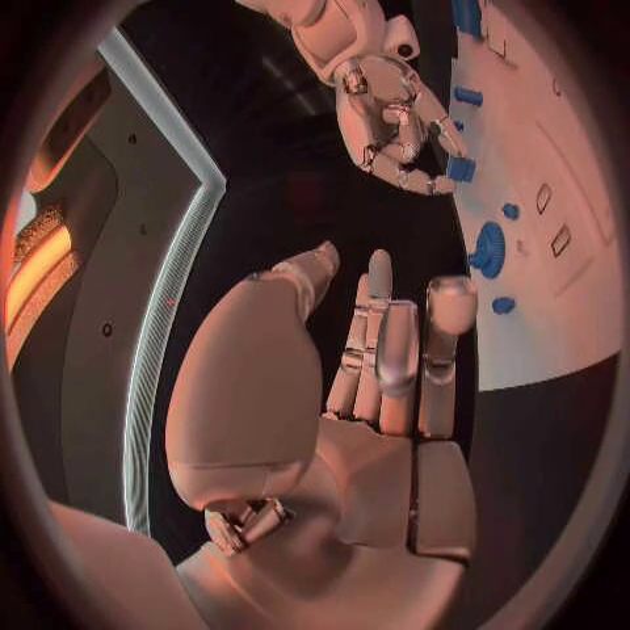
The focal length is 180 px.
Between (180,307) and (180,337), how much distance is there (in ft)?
0.773

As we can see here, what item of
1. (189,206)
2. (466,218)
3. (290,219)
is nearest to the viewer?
(466,218)

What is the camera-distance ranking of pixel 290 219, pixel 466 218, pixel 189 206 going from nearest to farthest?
1. pixel 466 218
2. pixel 290 219
3. pixel 189 206

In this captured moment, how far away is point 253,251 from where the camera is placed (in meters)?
0.968

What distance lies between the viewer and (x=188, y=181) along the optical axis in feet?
4.042

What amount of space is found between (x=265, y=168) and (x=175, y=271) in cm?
99.4

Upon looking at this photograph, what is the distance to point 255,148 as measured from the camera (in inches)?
48.61

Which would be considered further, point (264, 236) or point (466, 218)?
point (264, 236)

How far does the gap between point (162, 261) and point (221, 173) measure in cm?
101.5

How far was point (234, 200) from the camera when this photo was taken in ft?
4.317

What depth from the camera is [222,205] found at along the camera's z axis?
1.396m

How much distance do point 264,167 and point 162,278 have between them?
110.1cm

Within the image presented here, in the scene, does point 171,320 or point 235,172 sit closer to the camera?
point 171,320

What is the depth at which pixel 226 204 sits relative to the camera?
1365 millimetres

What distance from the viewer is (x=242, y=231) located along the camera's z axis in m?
1.090

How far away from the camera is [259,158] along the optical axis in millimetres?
1298

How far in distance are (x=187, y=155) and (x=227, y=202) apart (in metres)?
0.601

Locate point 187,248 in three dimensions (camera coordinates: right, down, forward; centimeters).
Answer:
(-111.5, -45.5, 123.9)

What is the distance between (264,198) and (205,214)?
30.62 inches

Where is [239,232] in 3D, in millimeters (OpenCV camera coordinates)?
(-535, -451, 1102)

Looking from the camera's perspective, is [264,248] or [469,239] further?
[264,248]

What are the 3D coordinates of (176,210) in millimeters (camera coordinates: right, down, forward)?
(-1238, -735, 1166)

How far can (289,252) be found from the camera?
84.4 cm
